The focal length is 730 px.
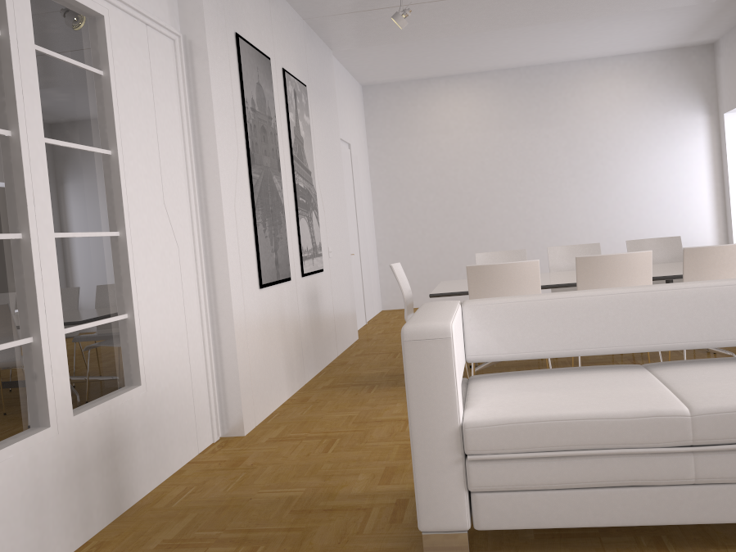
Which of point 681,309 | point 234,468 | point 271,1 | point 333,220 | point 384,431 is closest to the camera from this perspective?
point 681,309

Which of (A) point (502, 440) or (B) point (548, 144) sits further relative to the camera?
(B) point (548, 144)

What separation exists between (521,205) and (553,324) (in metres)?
8.12

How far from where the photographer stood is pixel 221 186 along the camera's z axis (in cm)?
451

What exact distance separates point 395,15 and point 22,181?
421cm

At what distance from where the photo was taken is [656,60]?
34.3 feet

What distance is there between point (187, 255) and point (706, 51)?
901 cm

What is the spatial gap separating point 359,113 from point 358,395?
20.7 feet

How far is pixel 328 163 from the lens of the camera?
7.62 m

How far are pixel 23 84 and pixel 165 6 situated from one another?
1624 mm

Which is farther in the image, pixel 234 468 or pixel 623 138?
pixel 623 138

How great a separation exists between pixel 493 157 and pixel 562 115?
1.19m

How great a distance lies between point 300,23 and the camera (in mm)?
6894

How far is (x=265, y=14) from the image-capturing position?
226 inches

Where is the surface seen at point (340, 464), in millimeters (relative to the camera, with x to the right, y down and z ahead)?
(-140, 984, 3820)

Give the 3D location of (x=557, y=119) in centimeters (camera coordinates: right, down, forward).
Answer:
(283, -234, 1074)

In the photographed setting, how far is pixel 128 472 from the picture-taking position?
3488 millimetres

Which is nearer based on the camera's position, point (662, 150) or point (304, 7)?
point (304, 7)

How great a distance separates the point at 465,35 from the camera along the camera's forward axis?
28.7 ft

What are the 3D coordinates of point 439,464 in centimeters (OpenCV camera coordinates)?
(25, 65, 253)

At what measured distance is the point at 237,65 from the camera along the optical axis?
4.97m

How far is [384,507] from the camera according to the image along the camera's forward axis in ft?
10.4

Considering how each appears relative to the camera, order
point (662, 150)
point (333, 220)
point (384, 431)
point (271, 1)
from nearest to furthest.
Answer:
1. point (384, 431)
2. point (271, 1)
3. point (333, 220)
4. point (662, 150)
